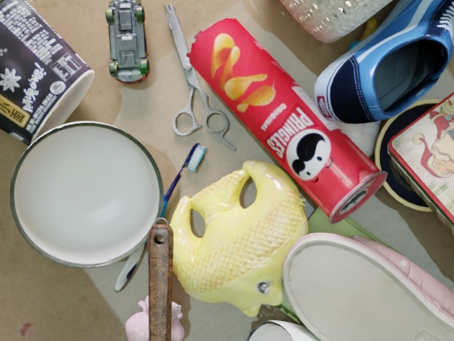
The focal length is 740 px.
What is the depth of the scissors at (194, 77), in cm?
80.4
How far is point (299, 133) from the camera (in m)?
0.708
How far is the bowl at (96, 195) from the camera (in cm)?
77.2
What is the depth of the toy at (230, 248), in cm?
76.9
